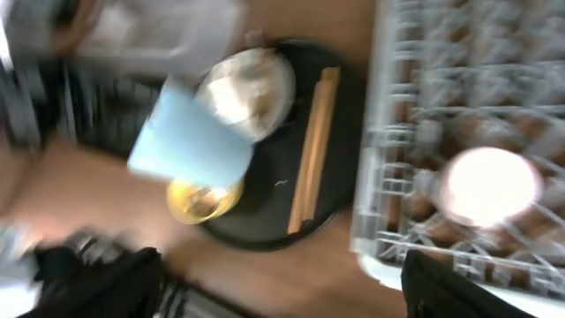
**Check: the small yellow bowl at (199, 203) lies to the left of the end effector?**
yes

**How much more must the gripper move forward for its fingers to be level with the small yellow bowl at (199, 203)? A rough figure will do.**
To be level with the small yellow bowl at (199, 203), the gripper must still advance 0.33 m.

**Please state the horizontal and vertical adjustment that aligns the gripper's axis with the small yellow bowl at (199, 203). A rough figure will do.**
The alignment correction needed for the small yellow bowl at (199, 203) in the gripper's frame is 0.14 m to the left and 0.20 m down.

